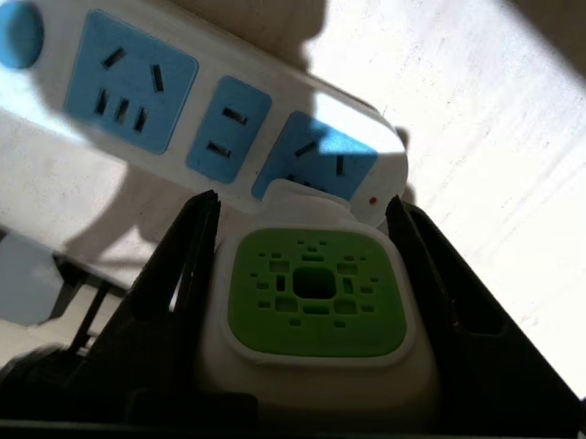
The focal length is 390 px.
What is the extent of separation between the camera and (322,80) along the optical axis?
15.8 centimetres

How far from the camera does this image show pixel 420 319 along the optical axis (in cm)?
8.8

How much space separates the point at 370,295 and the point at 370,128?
88 mm

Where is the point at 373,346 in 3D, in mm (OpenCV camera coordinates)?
(16, 25, 78)

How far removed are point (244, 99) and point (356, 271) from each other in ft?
0.293

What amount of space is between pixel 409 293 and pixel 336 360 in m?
0.024

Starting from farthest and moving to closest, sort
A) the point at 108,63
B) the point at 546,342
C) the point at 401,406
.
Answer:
the point at 546,342, the point at 108,63, the point at 401,406

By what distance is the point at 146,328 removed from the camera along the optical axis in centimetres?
7.9

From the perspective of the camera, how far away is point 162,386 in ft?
0.222

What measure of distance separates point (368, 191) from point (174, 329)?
10.6 centimetres

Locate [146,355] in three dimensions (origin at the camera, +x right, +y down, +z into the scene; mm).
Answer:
(-28, 26, 73)

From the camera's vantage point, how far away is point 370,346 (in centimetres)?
7.8

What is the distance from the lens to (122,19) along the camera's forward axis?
139 mm

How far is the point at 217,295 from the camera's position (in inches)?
3.35

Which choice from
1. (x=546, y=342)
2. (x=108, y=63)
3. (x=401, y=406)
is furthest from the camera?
(x=546, y=342)

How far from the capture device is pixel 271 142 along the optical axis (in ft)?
0.512

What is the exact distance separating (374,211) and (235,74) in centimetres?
7.7

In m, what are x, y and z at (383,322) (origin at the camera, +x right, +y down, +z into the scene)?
(0.018, 0.021, 0.082)

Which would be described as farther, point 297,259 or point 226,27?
point 226,27

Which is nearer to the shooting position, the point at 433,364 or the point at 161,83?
the point at 433,364

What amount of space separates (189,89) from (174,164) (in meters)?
0.030

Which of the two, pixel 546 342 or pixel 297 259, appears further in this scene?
pixel 546 342

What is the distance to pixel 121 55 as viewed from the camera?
0.464ft
